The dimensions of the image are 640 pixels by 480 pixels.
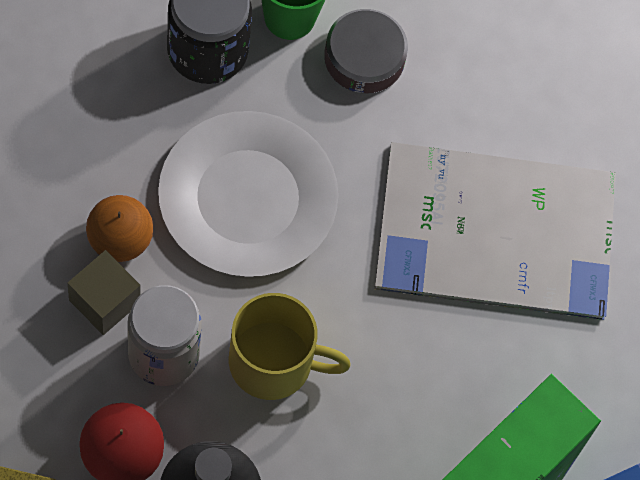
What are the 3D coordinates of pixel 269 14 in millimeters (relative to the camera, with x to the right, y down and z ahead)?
(-52, -232, 2215)

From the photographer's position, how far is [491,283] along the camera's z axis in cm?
216.2

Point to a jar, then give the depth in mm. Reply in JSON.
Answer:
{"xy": [164, 335], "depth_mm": 2012}

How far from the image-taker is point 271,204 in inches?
85.95

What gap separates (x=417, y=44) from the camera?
226.9cm

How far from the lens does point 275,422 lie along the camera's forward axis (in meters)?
2.10

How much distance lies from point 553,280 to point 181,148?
0.40 m

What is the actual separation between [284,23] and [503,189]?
28.2cm

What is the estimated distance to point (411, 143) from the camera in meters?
2.23

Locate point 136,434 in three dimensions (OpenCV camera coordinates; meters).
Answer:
(-0.171, 0.182, 2.012)

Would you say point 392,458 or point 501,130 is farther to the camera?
point 501,130

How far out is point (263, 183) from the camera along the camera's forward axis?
219.1cm

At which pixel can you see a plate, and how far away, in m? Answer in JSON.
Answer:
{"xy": [248, 193], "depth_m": 2.186}

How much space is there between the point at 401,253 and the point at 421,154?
4.42 inches

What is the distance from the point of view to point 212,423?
2096mm

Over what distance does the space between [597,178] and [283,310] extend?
14.41 inches

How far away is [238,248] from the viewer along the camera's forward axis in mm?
2159
